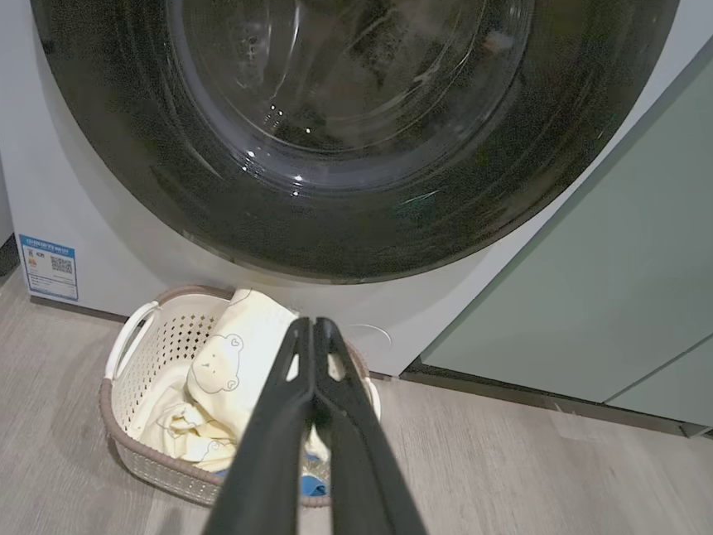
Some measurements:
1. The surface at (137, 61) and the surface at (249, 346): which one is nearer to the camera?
surface at (137, 61)
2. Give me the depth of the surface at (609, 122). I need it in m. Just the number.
0.355
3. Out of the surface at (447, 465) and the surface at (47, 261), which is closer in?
surface at (47, 261)
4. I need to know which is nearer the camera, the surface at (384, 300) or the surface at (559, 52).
surface at (559, 52)
